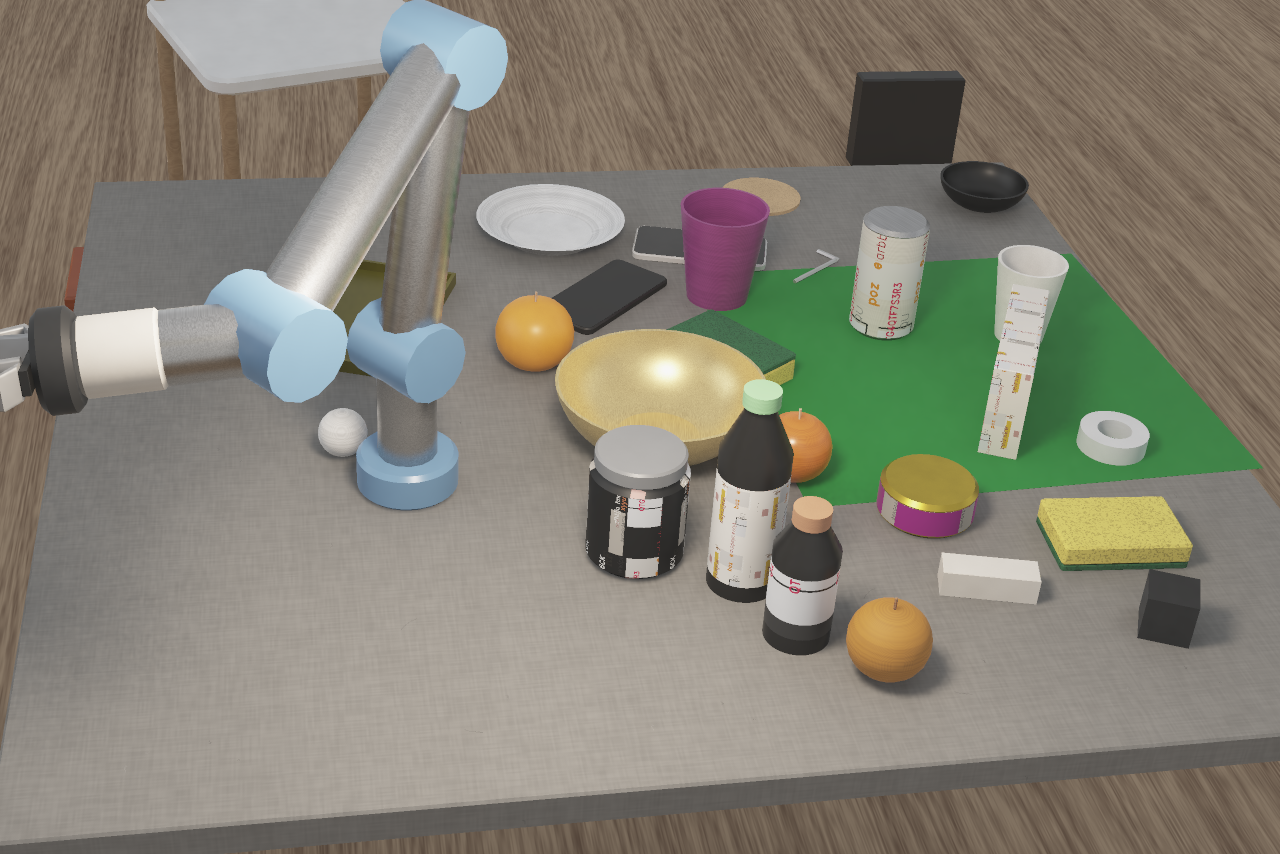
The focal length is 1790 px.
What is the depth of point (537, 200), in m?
2.002
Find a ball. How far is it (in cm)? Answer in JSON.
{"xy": [342, 432], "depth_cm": 155.3}
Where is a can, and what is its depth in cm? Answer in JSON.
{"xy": [889, 272], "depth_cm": 176.4}
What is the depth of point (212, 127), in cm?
385.5
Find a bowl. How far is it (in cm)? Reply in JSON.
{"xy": [656, 386], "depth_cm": 168.1}
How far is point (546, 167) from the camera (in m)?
3.788
